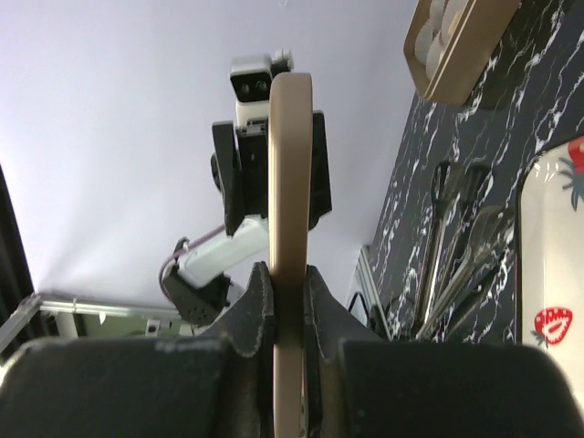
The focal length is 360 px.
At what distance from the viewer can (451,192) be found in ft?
1.70

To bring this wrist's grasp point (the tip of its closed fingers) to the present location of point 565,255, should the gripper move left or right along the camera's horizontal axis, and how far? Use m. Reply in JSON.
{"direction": "right", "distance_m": 0.232}

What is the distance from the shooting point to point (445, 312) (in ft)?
1.63

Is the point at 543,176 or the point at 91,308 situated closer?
the point at 543,176

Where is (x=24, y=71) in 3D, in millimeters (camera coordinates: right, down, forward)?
(-571, -318, 743)

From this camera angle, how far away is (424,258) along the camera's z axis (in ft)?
1.86

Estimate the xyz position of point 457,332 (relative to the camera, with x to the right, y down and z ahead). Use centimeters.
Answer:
(21.0, 14.2, 46.0)

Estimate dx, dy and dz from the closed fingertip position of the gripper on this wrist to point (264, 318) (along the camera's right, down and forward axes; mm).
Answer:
(-6, 4, -62)

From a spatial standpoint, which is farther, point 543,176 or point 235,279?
point 235,279

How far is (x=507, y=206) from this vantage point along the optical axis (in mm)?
389

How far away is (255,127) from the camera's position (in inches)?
14.84

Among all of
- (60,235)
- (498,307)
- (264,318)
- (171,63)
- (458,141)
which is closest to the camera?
(264,318)

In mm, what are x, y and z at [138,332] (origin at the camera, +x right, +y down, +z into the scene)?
(-500, 348, 1127)

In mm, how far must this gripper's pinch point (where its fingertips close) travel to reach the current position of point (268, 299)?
49

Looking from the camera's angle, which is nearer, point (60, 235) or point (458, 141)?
point (458, 141)

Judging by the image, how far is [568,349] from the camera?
28.7 centimetres

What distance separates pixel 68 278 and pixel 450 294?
104.6 cm

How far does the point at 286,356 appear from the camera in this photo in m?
0.13

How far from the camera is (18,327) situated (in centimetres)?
96.6

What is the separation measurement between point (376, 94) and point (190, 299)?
55.5cm

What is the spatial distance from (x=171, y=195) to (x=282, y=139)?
0.85m

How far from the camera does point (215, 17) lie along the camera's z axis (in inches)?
27.09

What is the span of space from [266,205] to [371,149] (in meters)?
0.51

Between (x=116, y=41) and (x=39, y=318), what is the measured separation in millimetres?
915

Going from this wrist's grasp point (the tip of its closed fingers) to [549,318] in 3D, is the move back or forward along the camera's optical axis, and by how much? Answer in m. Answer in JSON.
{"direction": "forward", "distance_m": 0.160}

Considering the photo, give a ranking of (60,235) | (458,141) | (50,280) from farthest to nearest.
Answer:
(50,280), (60,235), (458,141)
